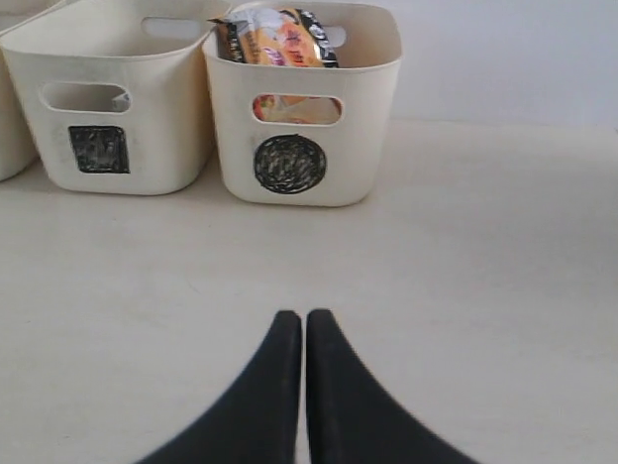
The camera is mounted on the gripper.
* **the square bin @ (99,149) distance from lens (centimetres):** 46.3
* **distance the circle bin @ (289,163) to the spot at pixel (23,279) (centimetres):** 24.2
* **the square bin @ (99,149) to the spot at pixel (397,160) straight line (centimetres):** 32.3
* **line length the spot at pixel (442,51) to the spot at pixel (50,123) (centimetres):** 45.4
